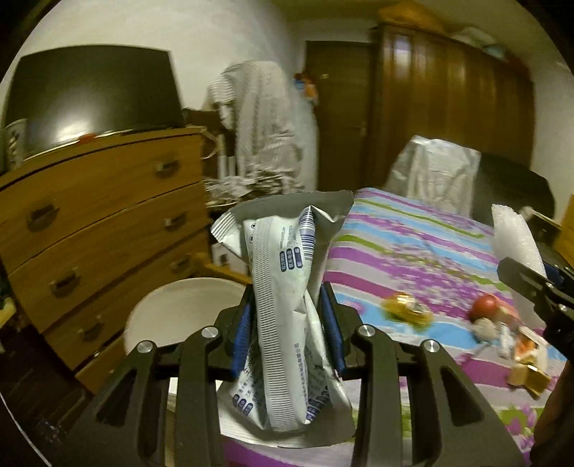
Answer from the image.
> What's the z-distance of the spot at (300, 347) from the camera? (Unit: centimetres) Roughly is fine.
8 cm
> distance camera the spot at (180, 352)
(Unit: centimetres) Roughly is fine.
7 cm
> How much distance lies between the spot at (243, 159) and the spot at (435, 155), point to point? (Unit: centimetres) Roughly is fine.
139 cm
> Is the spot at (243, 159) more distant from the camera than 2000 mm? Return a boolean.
false
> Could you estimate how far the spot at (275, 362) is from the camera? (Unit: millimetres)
75 mm
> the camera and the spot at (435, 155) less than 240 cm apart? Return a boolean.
true
